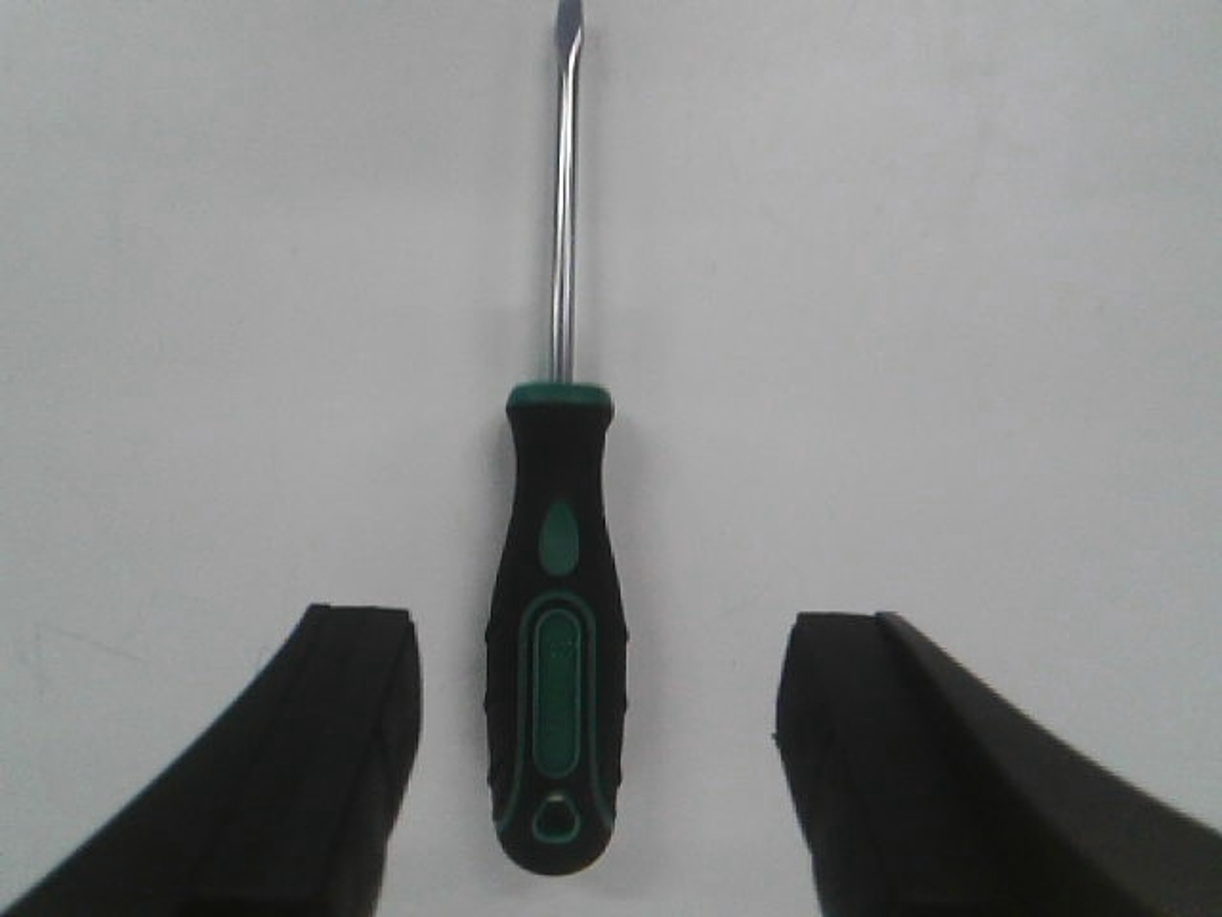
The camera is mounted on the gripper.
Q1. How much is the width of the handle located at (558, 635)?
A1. ~3.2 centimetres.

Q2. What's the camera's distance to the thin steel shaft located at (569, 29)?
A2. ~24.2 centimetres.

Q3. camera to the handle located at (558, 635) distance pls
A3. ~22.2 centimetres.

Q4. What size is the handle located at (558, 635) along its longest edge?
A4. ~11.3 centimetres.

